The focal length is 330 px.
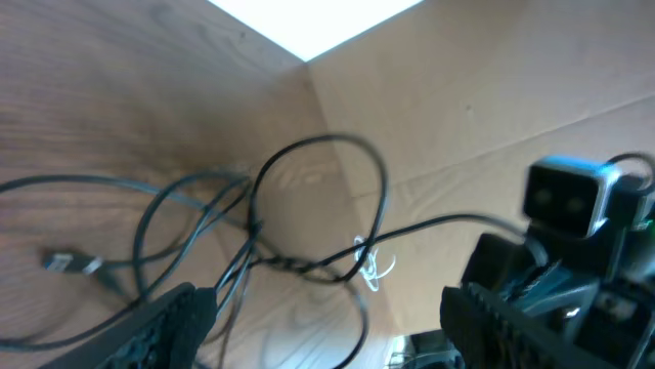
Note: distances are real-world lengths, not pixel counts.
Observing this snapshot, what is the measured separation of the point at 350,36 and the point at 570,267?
0.843 meters

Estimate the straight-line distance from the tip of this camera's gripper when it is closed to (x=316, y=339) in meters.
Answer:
0.494

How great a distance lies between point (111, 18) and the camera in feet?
1.204

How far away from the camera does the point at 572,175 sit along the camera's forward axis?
0.620ft

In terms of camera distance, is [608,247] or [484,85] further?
[484,85]

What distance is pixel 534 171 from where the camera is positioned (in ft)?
0.680

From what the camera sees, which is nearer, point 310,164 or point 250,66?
point 250,66

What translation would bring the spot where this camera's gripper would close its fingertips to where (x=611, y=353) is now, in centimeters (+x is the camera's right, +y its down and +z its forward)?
(16.1, 6.2, 9.3)

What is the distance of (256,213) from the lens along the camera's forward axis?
19.71 inches

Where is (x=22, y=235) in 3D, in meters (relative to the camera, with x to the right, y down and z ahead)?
(-0.218, 0.035, 0.233)

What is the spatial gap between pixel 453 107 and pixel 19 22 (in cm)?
80.8

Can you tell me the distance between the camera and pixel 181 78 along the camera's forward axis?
1.460 feet

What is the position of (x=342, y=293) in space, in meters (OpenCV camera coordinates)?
(0.025, 0.224, 0.688)

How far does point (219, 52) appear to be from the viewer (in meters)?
0.557

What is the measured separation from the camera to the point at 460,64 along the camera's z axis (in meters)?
0.826

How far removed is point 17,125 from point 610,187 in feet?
1.324

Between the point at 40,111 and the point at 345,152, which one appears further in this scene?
the point at 345,152

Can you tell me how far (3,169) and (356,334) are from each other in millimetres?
621

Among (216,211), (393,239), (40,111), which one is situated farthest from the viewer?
(393,239)

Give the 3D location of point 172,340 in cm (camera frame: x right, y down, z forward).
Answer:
(-3.4, 3.3, 7.0)

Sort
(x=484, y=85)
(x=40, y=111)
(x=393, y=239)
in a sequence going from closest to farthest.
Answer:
(x=40, y=111) → (x=484, y=85) → (x=393, y=239)

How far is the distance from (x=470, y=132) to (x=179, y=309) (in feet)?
2.843

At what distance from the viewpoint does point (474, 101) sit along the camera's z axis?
2.703ft

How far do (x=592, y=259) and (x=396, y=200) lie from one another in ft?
2.327

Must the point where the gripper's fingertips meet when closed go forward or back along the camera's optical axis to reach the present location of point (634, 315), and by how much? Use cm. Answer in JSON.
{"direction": "forward", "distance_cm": 8.9}

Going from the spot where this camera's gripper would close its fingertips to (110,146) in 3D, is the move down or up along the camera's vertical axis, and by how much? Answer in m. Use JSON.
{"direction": "up", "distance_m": 0.071}

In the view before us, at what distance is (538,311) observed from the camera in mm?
177
